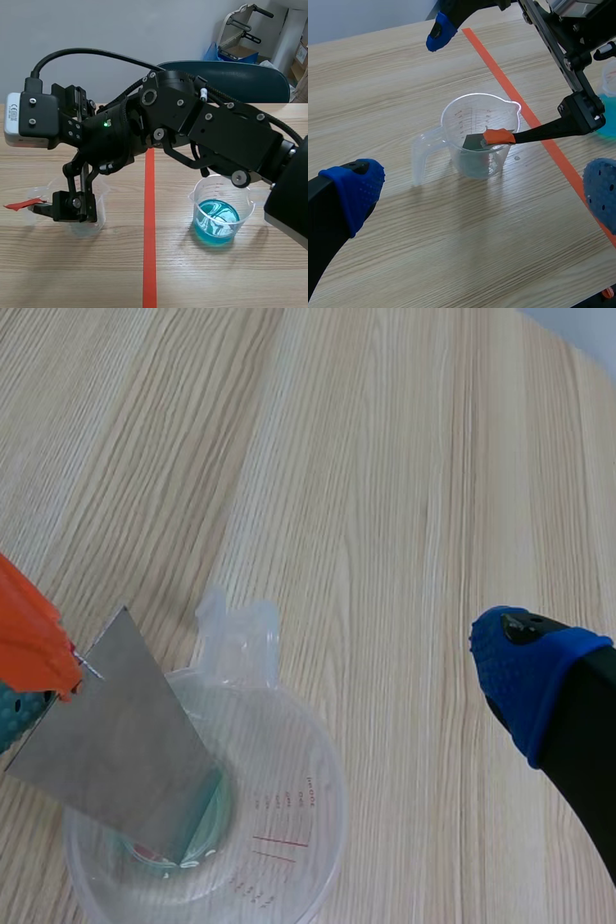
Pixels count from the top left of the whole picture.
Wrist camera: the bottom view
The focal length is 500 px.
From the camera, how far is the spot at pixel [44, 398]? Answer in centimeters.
About 28.1cm.
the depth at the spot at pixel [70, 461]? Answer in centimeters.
About 27.5cm.
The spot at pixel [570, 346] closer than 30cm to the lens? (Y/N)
N.
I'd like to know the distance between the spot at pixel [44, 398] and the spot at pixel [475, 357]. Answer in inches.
About 15.2in.
